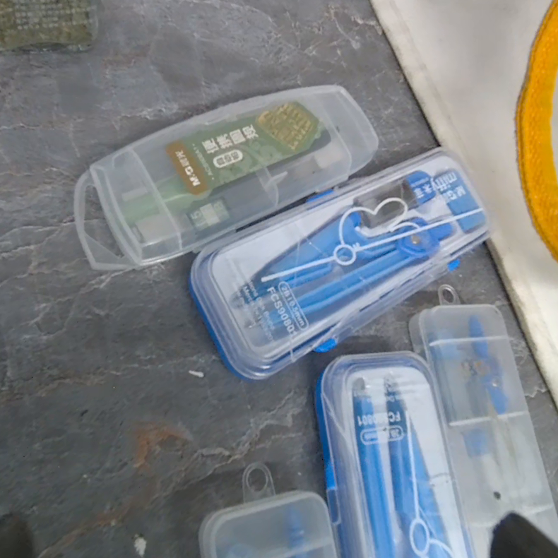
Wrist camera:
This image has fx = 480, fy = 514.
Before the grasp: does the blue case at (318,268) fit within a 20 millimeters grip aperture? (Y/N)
N.
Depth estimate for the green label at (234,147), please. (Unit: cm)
19.0 centimeters.
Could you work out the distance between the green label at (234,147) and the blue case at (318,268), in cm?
5.7 centimeters.
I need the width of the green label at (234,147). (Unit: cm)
2.2 centimeters.
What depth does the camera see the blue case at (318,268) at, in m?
0.190 meters.
